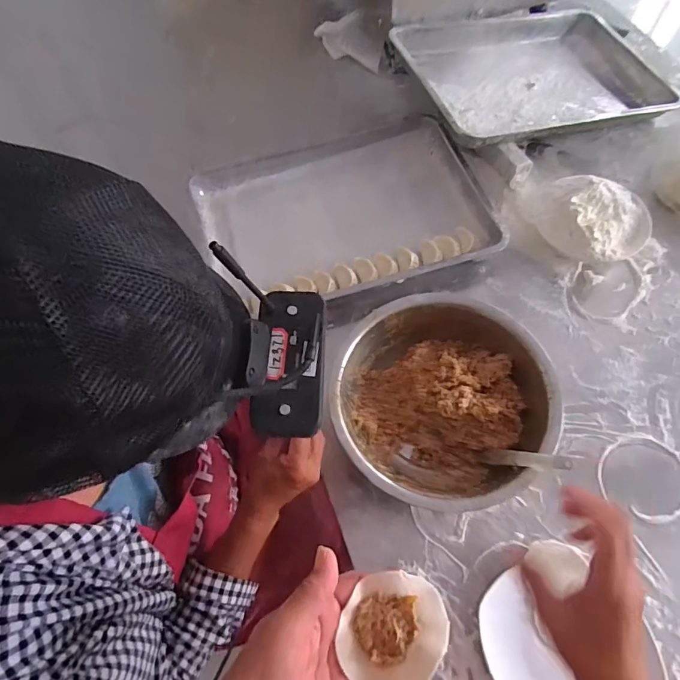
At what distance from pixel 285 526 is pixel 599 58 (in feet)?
3.71

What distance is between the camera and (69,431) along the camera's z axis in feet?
0.70

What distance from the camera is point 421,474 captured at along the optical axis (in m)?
0.61

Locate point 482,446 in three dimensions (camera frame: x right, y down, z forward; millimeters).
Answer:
(186, 139, 607)

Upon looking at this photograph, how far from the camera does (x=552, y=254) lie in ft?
2.52

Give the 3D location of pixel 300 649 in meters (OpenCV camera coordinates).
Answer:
(-0.024, 0.188, 0.282)

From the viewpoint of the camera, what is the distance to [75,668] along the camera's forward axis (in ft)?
1.12

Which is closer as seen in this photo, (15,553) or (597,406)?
(15,553)

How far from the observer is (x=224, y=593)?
48.2 centimetres

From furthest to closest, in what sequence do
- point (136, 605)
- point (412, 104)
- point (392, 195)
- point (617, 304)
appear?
1. point (412, 104)
2. point (392, 195)
3. point (617, 304)
4. point (136, 605)

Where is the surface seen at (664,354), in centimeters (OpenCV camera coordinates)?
(48.2, 2.2, 69.1)

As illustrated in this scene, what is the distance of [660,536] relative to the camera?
57.8cm

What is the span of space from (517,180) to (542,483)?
0.52m

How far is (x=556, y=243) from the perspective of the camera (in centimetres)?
73.7

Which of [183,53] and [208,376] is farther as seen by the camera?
[183,53]

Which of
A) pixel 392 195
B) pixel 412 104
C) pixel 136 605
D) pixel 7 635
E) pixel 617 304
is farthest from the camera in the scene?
pixel 412 104

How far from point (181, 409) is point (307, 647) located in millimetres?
171

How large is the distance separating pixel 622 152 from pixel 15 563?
1.08 meters

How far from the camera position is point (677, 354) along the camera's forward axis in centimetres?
68.8

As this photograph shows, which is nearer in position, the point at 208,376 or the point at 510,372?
the point at 208,376

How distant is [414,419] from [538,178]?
53.0 centimetres

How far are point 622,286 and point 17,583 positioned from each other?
2.731ft

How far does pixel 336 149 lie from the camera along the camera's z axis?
2.852 ft
